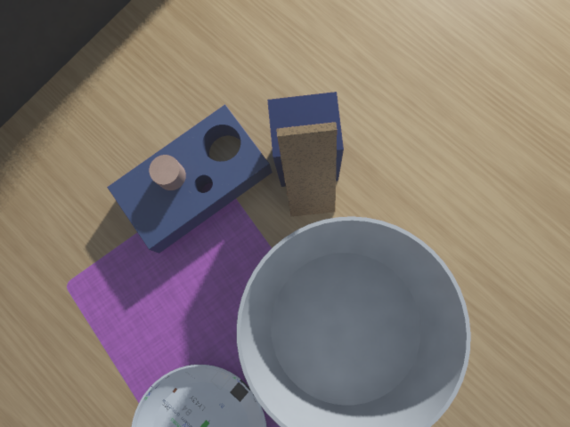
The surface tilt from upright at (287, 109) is 90 deg.
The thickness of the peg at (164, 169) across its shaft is 3.1 cm.
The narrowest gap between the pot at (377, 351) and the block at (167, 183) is 9.6 cm.
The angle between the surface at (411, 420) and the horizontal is 83 deg.
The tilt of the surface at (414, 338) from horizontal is 0 deg.
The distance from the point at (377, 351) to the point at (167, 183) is 27.8 cm.
